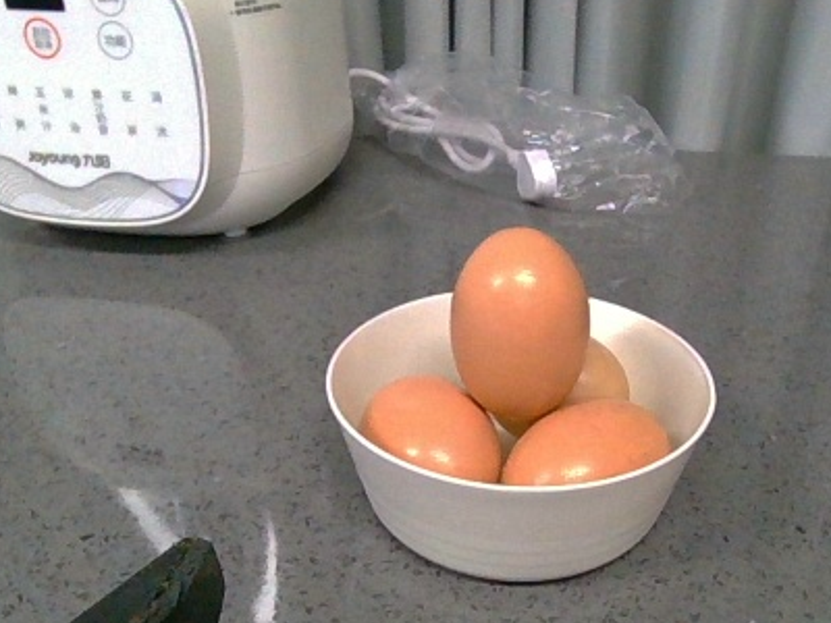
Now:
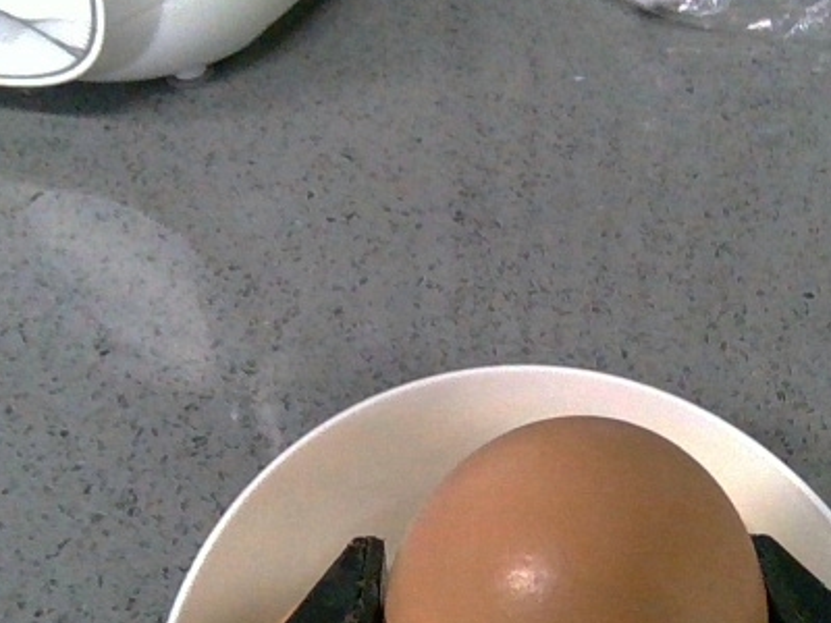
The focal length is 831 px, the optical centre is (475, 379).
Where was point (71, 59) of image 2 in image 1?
[177, 206]
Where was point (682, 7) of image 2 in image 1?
[556, 194]
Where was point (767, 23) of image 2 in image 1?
[611, 206]
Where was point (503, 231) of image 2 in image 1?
hidden
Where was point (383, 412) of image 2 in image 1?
[425, 302]
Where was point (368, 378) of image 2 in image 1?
hidden
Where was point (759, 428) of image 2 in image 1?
hidden
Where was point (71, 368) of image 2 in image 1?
[190, 362]
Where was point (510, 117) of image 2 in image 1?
[454, 250]
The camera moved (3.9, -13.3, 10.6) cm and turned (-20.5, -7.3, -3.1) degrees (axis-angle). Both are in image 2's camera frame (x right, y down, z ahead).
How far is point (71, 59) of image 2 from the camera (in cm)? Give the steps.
Match in image 1: (177, 206)
Lens distortion: small
Without the rotation = (177, 206) rotated by (20.5, 7.3, 3.1) degrees = (276, -147)
Shift in y = -147 - 59 = -206 px
Pixels from centre = -147 - 379 = -526 px
Depth = (focal length * move down - pixels from centre * move ahead) / shift = (831 * (-13.3) - (-526) * 10.6) / (-206) = (-11052.3 - (-5575.6)) / (-206) = -5476.7 / (-206) = 26.6 cm
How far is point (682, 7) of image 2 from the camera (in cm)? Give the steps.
Match in image 1: (556, 194)
Lens distortion: small
Without the rotation = (556, 194) rotated by (20.5, 7.3, 3.1) degrees = (710, -162)
Shift in y = -162 - 7 = -169 px
Pixels from centre = -162 - 379 = -541 px
Depth = (focal length * move down - pixels from centre * move ahead) / shift = (831 * (-13.3) - (-541) * 10.6) / (-169) = (-11052.3 - (-5734.6)) / (-169) = -5317.7 / (-169) = 31.5 cm
